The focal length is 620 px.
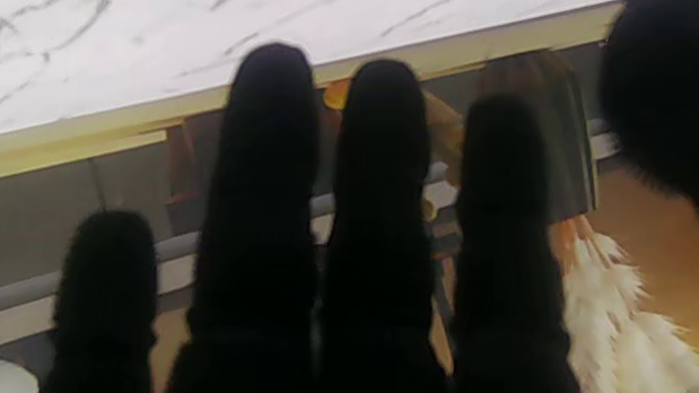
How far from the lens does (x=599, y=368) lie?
0.662 m

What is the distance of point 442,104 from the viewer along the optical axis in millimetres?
632

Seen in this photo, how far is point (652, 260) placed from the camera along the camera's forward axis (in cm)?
69.3

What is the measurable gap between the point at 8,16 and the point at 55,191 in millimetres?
376

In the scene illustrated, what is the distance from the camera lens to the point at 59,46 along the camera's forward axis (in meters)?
0.239

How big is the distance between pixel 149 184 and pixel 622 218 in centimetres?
50.7

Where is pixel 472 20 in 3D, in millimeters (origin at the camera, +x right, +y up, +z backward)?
(70, 100, -340)

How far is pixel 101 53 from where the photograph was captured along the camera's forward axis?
25.6 centimetres

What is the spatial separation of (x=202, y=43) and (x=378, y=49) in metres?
0.116

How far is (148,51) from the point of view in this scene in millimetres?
269

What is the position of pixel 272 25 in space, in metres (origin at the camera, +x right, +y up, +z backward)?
(-0.034, 0.077, -0.273)

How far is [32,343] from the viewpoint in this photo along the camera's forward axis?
1.766 ft

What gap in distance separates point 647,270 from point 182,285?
50.5cm

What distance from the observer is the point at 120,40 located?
24.6 centimetres

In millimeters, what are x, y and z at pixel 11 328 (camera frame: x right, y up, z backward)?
(-279, -108, -533)

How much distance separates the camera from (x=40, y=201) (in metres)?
0.544
